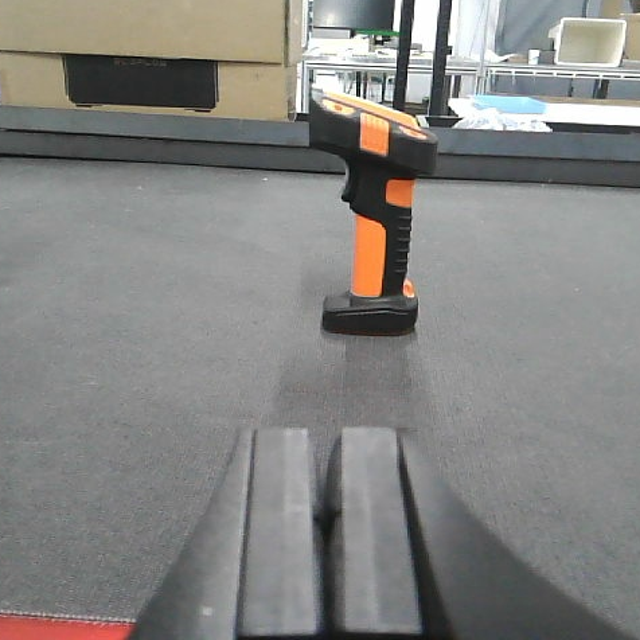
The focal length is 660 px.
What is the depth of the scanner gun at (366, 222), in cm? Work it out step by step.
Actual size ~ 17.6 cm
Endpoints: (359, 333), (375, 104)
Size in the image = sqrt((375 - 359)**2 + (333 - 104)**2) = 230 px
Distance from the camera = focal length * actual size / size in the image = 660 * 17.6 / 230 = 50.5 cm
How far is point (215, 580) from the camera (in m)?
0.08
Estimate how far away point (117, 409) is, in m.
0.42
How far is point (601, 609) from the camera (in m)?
0.29
